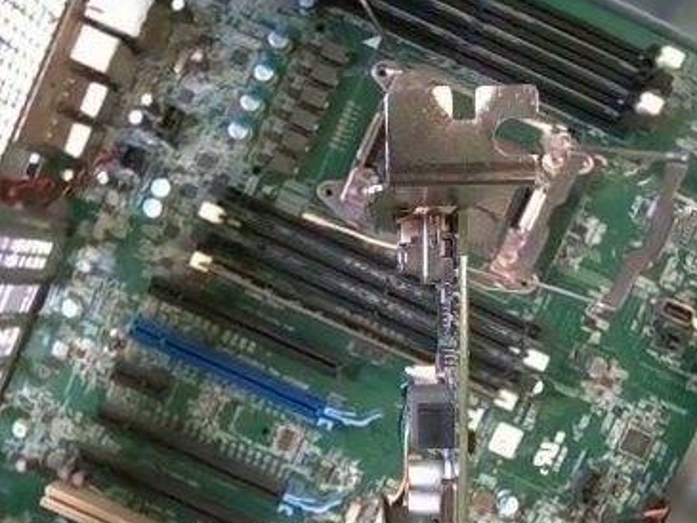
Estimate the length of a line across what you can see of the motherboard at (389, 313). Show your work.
True span: about 28.9 cm
Edges: (79, 176), (688, 446)
Span in pixels = sqrt((688 - 79)^2 + (446 - 176)^2) = 666 px
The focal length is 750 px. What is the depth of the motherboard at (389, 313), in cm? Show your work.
Depth = focal length * true span / span in pixels = 750 * 28.9 / 666 = 32.5 cm
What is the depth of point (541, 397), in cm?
32.8
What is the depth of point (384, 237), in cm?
32.1
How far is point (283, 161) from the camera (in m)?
0.316
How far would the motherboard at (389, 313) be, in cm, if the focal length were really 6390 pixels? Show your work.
Depth = focal length * true span / span in pixels = 6390 * 28.9 / 666 = 277.3 cm
